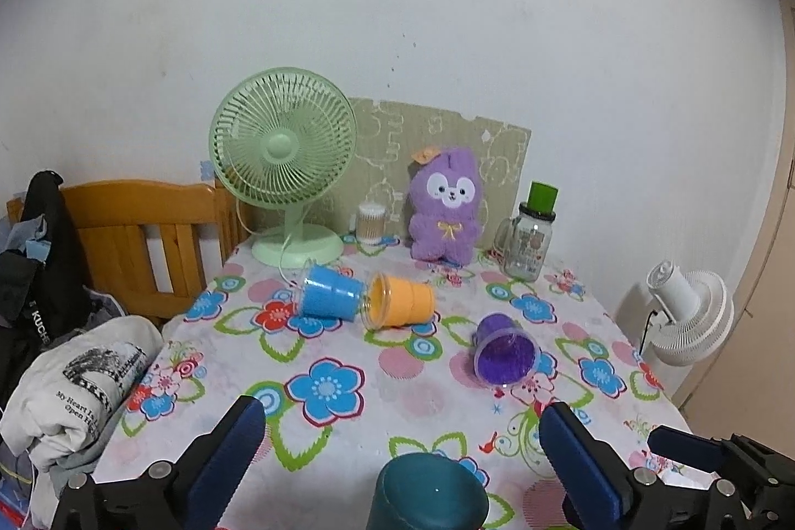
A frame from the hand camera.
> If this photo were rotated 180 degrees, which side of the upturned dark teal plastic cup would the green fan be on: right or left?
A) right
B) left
A
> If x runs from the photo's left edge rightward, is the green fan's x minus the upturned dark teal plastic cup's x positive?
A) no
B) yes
A
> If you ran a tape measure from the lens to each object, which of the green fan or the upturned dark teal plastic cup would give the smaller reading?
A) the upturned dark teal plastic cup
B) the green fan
A
